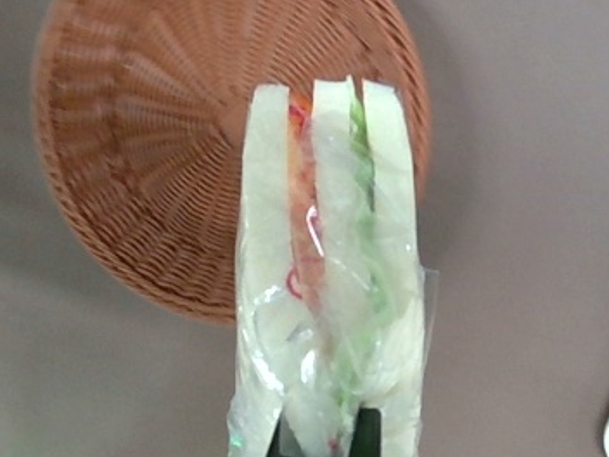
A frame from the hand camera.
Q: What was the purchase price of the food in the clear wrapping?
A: The price of the wrapped food cannot be determined from the photo.
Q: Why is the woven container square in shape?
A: The woven container is not square; it is round.
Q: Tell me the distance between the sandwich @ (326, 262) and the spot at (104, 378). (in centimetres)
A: Approx. 51.9 centimeters
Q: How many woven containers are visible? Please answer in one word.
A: One
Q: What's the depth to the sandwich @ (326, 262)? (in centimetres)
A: Approx. 15.9 centimeters
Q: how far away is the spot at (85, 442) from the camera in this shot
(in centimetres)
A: Approx. 65.3 centimeters
